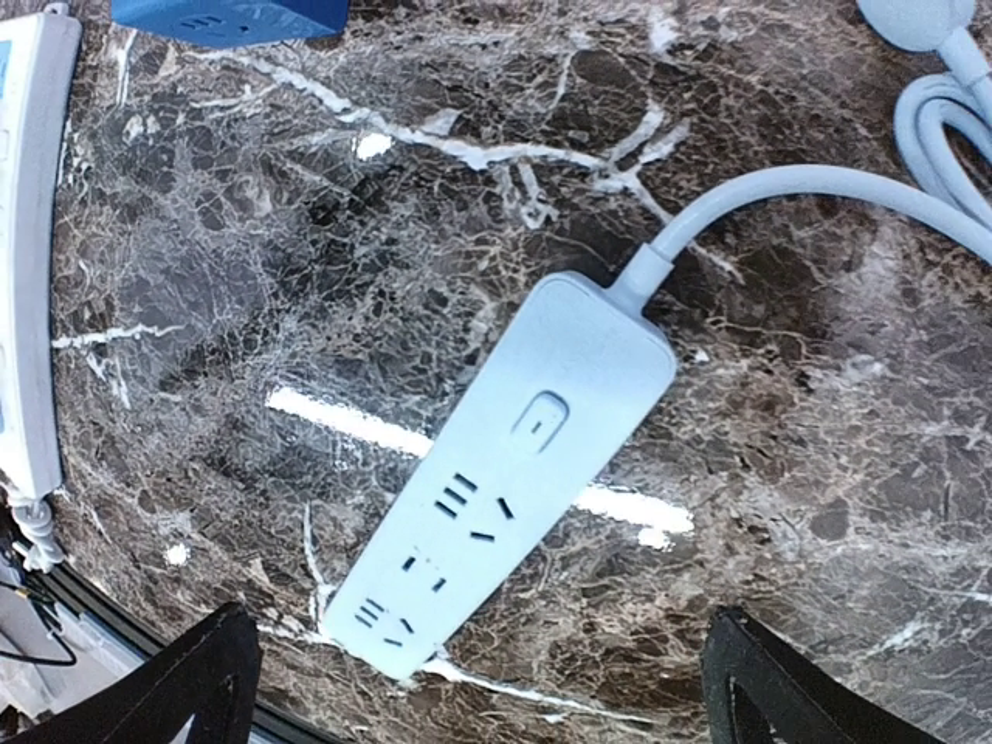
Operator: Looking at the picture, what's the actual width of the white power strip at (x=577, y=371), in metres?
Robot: Approximately 0.043 m.
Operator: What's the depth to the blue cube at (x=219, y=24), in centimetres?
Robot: 13.3 cm, roughly.
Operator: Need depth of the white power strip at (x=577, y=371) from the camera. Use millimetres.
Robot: Somewhere near 138 mm.
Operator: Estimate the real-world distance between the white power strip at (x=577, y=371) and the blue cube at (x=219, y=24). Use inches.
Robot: They're about 6.2 in apart.
